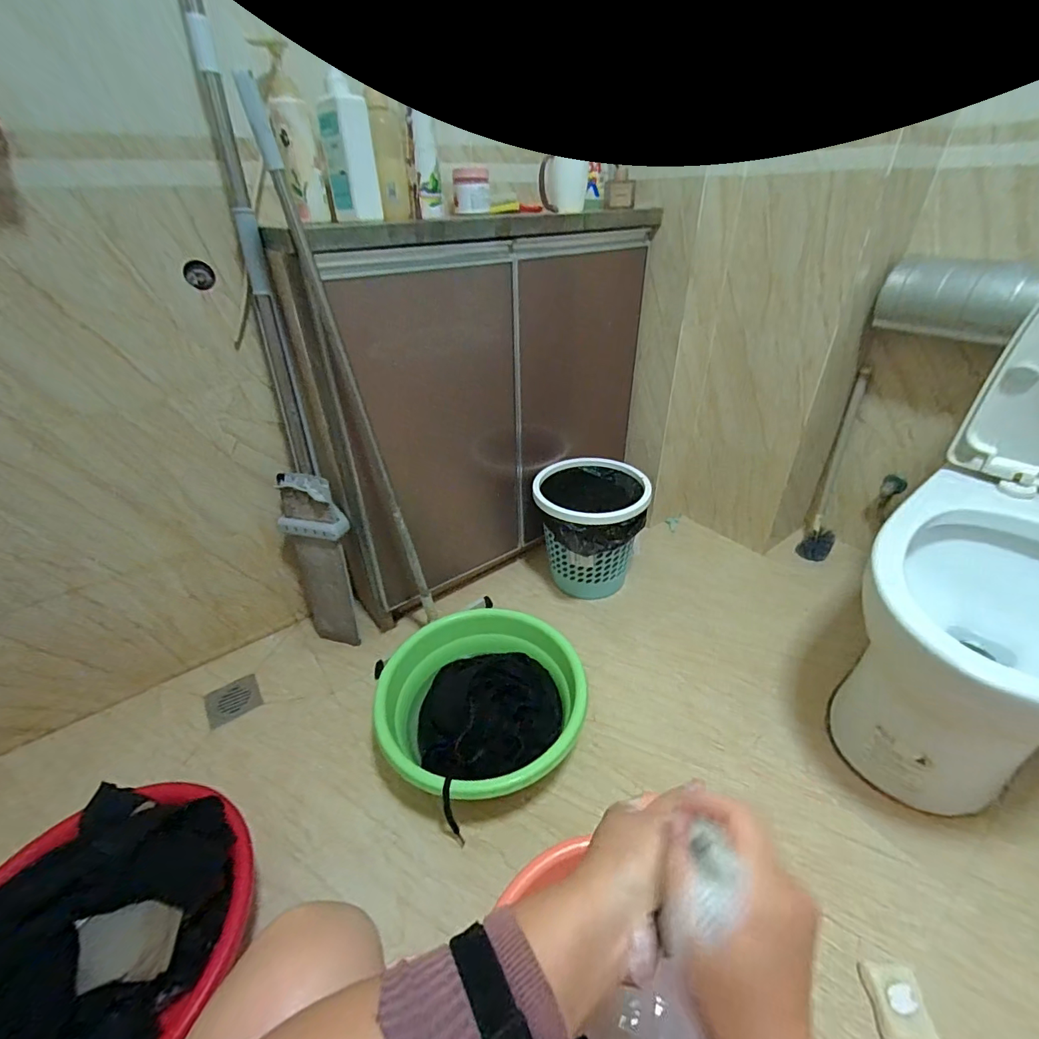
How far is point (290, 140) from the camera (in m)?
0.690
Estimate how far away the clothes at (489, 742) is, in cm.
84.3
